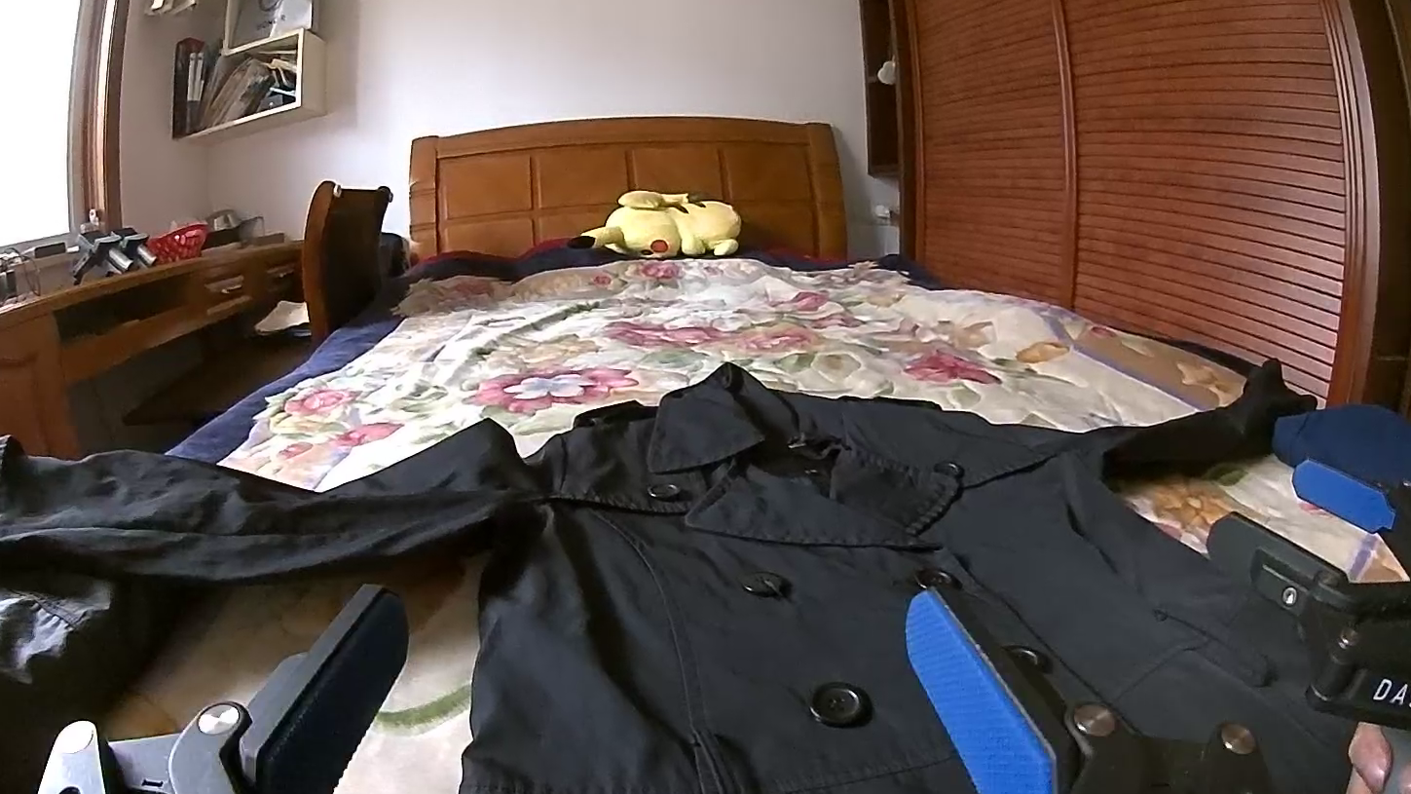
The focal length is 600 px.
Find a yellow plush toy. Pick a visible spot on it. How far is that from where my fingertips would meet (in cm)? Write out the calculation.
Where the fingertips would meet: at (655, 584), depth ≈ 13.1 cm
Yellow plush toy: at (656, 226), depth ≈ 164.5 cm
Ahead = object depth - fingertip depth = 164.5 - 13.1 = 151.4 cm
Right of the fingertips ≈ 0.2 cm
Down from the fingertips ≈ -60.5 cm
Straight-line distance = √(ahead² + right² + down²) = √(151.4² + 0.2² + (-60.5)²) = 163.0 cm
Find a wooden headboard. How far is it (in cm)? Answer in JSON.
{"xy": [504, 191], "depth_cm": 176.5}
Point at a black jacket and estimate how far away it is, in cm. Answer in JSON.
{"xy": [705, 762], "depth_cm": 20.2}
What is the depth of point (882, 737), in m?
0.203
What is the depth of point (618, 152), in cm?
178.9
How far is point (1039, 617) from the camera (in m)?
0.261
